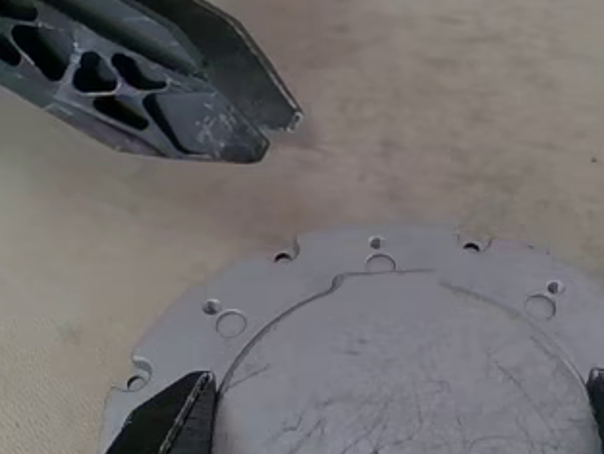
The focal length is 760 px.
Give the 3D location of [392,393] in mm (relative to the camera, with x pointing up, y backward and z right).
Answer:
(-23, -103, 12)

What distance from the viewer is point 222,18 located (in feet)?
0.614

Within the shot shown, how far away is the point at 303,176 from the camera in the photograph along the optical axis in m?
0.180

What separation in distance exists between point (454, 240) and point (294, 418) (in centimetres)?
4.2

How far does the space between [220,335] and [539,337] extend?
0.153 feet

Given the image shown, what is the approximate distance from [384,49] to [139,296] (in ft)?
0.313

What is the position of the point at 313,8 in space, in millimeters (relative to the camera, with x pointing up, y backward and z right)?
(62, -223, 3)

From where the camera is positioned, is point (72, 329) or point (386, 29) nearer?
point (72, 329)

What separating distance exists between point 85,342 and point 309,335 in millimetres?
65

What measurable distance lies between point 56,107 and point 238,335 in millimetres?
68

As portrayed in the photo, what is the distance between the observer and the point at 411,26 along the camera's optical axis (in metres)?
0.214

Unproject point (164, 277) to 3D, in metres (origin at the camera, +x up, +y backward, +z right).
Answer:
(-0.011, -0.165, -0.029)

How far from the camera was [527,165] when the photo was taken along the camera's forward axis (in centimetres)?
17.6

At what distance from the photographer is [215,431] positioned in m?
0.101

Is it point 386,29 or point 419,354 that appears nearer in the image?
point 419,354

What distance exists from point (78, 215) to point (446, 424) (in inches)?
4.38

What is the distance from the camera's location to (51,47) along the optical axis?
147 mm

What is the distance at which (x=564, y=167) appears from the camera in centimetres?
17.5

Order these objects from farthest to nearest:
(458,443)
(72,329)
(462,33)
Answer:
(462,33) → (72,329) → (458,443)

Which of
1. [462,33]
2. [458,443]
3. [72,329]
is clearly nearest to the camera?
[458,443]

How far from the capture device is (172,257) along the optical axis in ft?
0.554

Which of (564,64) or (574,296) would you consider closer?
(574,296)

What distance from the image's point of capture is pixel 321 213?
17.2 cm
